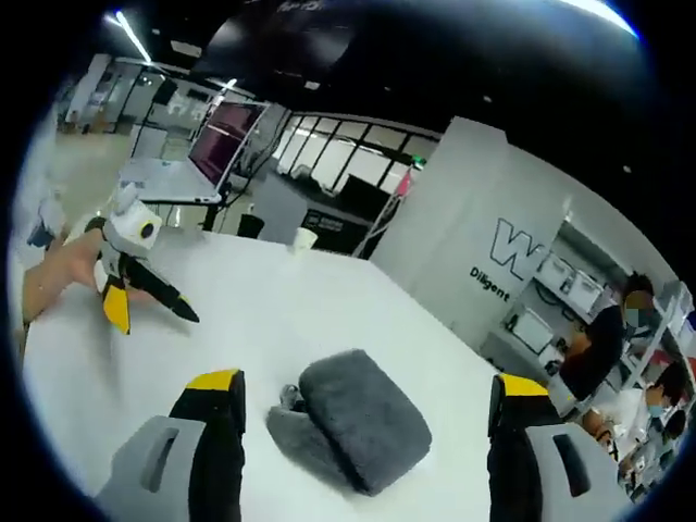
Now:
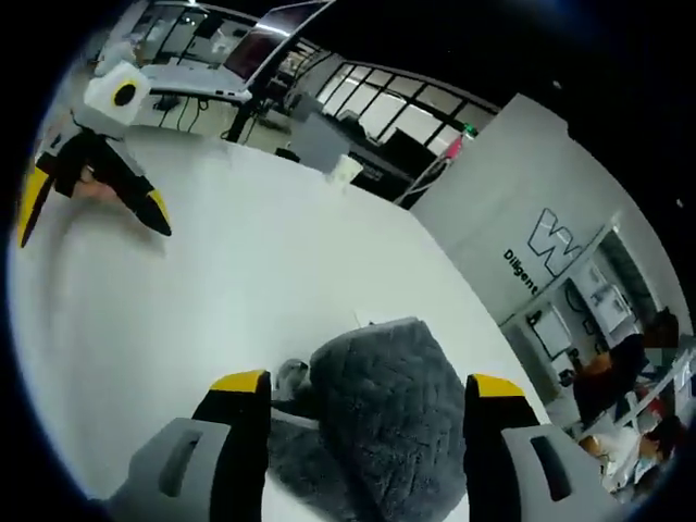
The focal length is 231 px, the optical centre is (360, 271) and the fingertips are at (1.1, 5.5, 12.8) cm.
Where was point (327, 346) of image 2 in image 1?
[307, 370]
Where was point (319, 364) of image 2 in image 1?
[303, 382]
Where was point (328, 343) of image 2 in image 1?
[307, 368]
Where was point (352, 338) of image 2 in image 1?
[321, 363]
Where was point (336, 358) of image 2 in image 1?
[312, 375]
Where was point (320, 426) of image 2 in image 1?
[309, 417]
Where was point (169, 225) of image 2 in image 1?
[197, 316]
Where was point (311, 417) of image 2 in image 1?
[302, 412]
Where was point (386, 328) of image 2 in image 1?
[340, 357]
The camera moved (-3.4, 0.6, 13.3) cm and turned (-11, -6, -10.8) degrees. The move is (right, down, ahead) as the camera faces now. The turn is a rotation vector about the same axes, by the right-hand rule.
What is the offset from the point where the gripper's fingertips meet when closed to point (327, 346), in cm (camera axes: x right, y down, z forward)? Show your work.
Match in image 1: (307, 370)
Lens distortion: too large to triangulate
Depth by eye ≈ 16.0 cm
Right of the camera ≈ -2.3 cm
Down from the camera ≈ 5.4 cm
Offset = (right, down, depth) − fingertips = (-2.3, 5.4, 16.0) − (1.1, 5.5, 12.8) = (-3.4, -0.1, 3.2) cm
Would the fingertips close on that exact spot? no
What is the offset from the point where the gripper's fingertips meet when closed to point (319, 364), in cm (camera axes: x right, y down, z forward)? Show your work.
Match in image 1: (303, 382)
Lens distortion: too large to triangulate
Depth by eye ≈ 15.3 cm
Right of the camera ≈ -2.9 cm
Down from the camera ≈ 6.7 cm
Offset = (right, down, depth) − fingertips = (-2.9, 6.7, 15.3) − (1.1, 5.5, 12.8) = (-4.0, 1.2, 2.5) cm
Would the fingertips close on that exact spot? no
